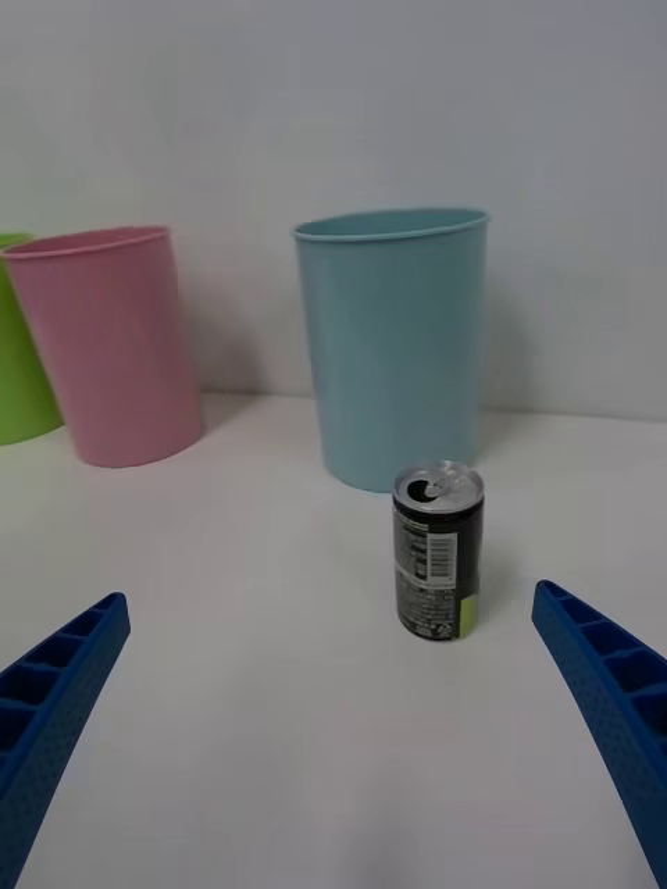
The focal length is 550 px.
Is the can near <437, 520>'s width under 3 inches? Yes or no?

yes

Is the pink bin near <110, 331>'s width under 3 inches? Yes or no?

no

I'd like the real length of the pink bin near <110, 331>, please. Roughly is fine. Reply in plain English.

It comes to about 11 inches.

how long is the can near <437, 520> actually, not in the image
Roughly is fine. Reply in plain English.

I'd guess 4 inches.

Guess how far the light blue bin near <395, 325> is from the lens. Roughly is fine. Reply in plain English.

About 16 inches.

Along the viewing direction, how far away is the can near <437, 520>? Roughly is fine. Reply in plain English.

That's 12 inches.

